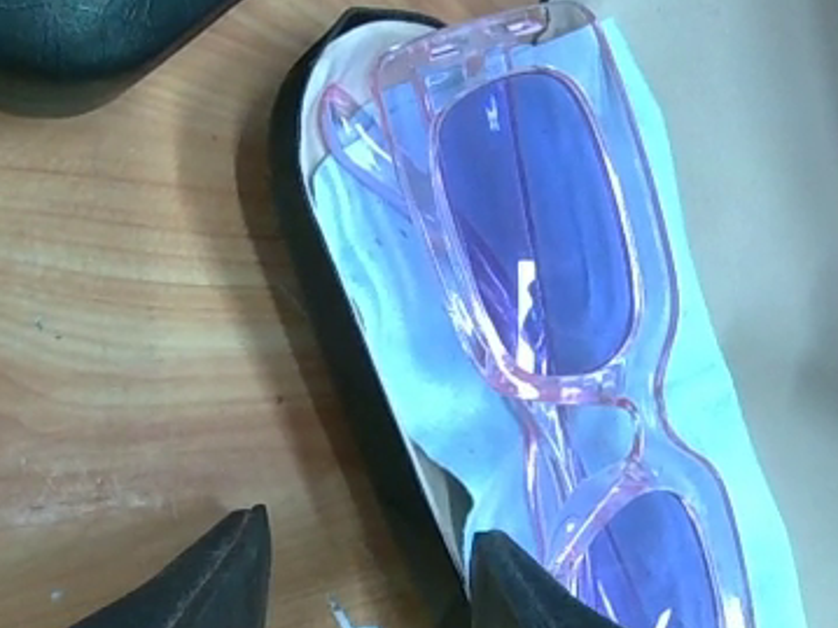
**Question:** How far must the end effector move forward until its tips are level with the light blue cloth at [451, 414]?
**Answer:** 16 millimetres.

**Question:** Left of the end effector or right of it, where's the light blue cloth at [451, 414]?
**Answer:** Right.

